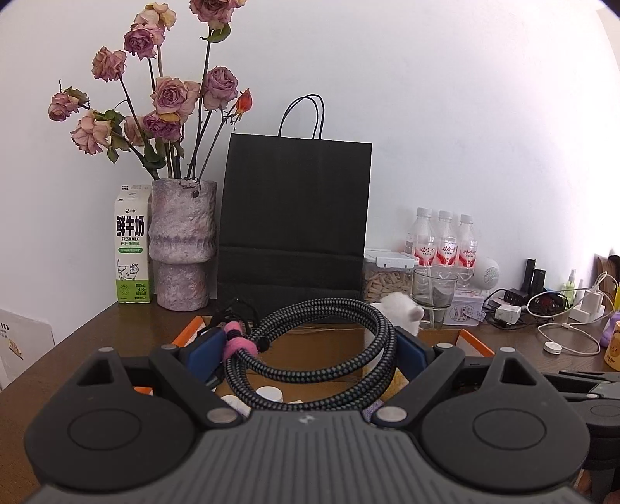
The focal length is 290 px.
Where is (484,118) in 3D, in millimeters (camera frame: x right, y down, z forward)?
(470, -374, 593)

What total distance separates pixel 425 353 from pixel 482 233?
0.68 meters

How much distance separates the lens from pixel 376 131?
580 millimetres

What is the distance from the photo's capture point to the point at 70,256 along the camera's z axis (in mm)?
559

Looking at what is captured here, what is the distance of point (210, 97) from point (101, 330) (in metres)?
0.41

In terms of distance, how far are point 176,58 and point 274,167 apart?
0.40 m

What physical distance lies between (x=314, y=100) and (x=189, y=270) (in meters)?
0.43

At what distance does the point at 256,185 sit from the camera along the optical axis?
18.84 inches

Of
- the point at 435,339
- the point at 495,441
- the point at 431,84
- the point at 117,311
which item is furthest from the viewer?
the point at 431,84

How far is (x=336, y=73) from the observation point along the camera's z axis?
21.57 inches

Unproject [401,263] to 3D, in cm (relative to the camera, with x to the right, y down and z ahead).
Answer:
(17.4, 0.8, 51.7)

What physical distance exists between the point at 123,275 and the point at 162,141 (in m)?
0.27

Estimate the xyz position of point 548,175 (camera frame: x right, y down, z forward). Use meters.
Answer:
(0.750, -0.262, 0.639)

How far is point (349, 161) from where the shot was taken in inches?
18.78

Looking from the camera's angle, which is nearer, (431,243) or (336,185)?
(336,185)

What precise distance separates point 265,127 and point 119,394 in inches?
23.22

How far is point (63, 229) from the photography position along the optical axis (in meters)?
0.55

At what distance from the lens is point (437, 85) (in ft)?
1.86

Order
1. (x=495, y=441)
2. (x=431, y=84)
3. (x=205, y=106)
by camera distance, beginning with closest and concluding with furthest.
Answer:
(x=495, y=441) < (x=205, y=106) < (x=431, y=84)

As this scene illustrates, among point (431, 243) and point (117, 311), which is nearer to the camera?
point (117, 311)

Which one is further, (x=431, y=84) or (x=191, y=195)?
(x=431, y=84)

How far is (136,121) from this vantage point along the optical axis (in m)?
0.41

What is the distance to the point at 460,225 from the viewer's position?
0.61 metres
